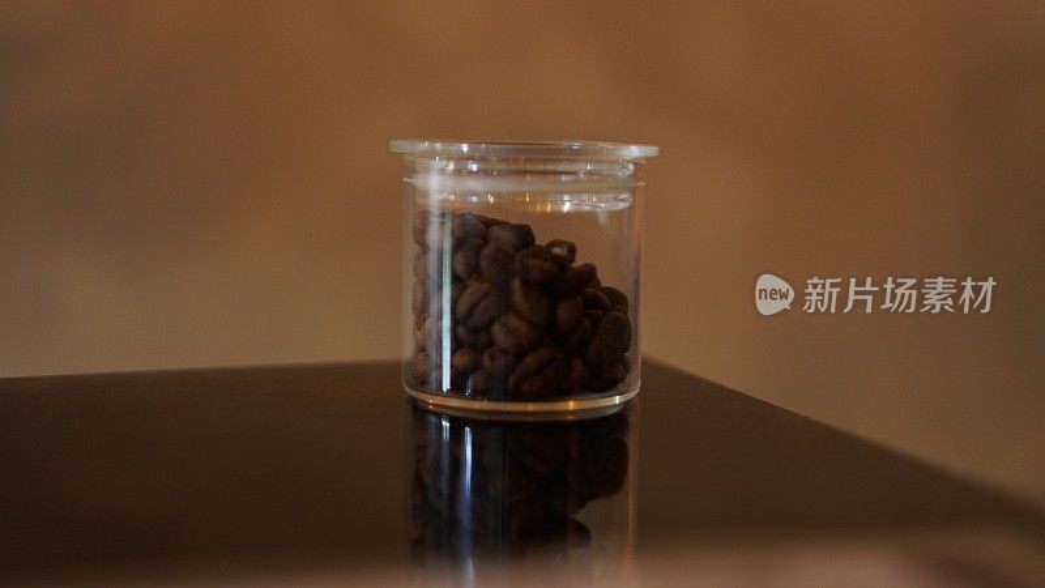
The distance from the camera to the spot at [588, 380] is 35.9 cm.
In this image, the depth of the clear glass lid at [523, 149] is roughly 35.7 cm.
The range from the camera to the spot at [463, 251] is 35.4 cm.
